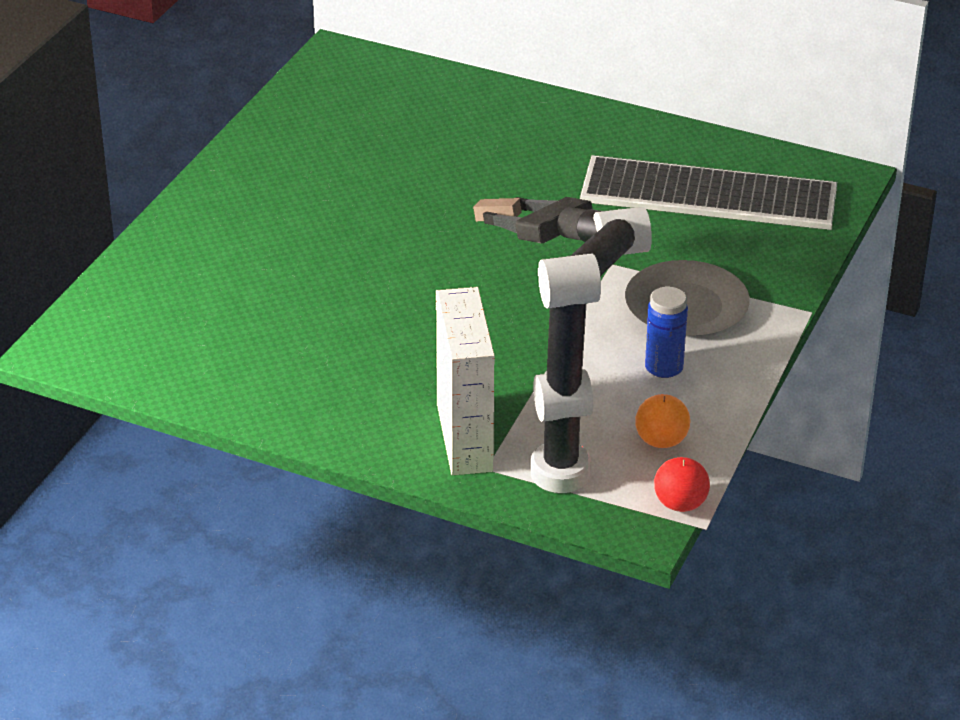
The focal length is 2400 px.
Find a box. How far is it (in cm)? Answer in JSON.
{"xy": [465, 380], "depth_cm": 348.6}
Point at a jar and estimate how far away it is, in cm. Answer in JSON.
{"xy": [666, 332], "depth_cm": 371.6}
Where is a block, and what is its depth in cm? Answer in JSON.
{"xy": [498, 207], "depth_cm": 379.5}
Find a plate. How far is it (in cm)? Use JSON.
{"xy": [703, 290], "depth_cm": 395.4}
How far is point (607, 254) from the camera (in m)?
3.453
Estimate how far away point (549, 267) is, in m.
3.324
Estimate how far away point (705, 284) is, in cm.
396.4
